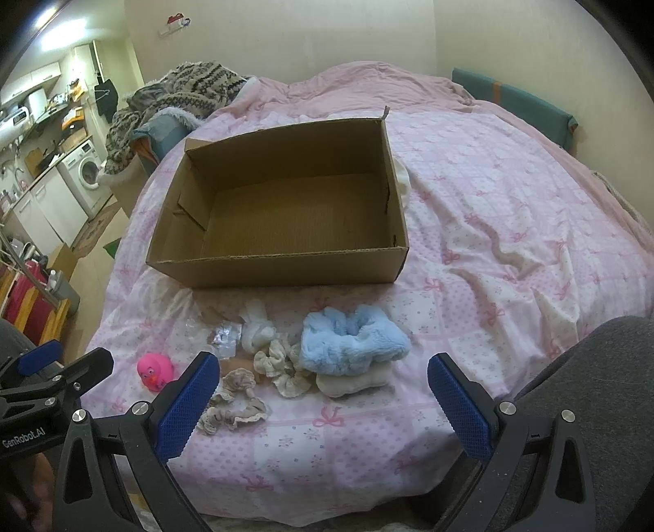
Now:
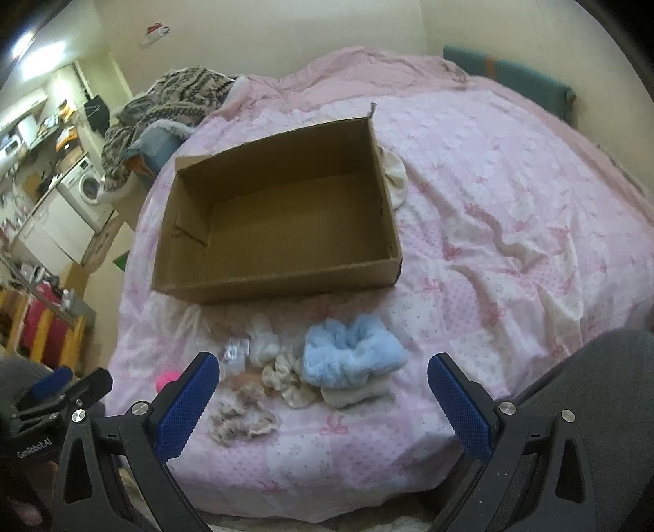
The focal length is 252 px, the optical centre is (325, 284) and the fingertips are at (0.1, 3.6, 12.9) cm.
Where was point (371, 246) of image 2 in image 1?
[373, 242]
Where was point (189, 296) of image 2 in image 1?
[183, 278]
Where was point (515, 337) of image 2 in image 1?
[513, 337]
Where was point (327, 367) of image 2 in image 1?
[327, 351]
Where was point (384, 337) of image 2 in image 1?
[387, 324]
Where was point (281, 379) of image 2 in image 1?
[275, 365]
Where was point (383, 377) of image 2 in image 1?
[385, 365]
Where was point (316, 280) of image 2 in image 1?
[319, 265]
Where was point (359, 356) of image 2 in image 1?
[362, 340]
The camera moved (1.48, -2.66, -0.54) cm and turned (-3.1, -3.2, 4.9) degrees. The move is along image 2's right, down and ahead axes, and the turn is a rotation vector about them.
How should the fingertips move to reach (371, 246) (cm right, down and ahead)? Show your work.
Same point in image 1: (373, 242)
Lens distortion: small
With the camera's turn undone = (373, 242) rotated by (3.1, 3.2, -4.9) degrees = (384, 223)
Shift in y = 223 - 246 = -23 px
Pixels from centre = 223 - 284 = -61 px
Depth = (focal length · move down - pixels from centre · move ahead) / shift = (252 · (-2.66) - (-61) · (-0.54)) / (-23) = (-670.32 - 32.94) / (-23) = -703.26 / (-23) = 30.6 cm
Right of the camera = (x - centre x) · depth / focal length = (371 - 325) · 30.6 / 252 = 5.6 cm
Down from the camera = (y - centre y) · depth / focal length = (246 - 284) · 30.6 / 252 = -4.6 cm
From the fingertips = (right, down, depth) - fingertips = (5.6, -4.6, 30.6) - (0.1, 3.6, 12.9) = (5.5, -8.2, 17.7) cm
Between the fingers? no
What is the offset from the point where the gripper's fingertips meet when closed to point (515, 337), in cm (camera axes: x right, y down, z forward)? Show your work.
Same point in image 1: (513, 337)
Lens distortion: too large to triangulate
Depth ≈ 19.1 cm
Right of the camera ≈ 18.6 cm
Down from the camera ≈ 5.2 cm
From the fingertips = (right, down, depth) - fingertips = (18.6, 5.2, 19.1) - (0.1, 3.6, 12.9) = (18.5, 1.6, 6.2) cm
Between the fingers? no
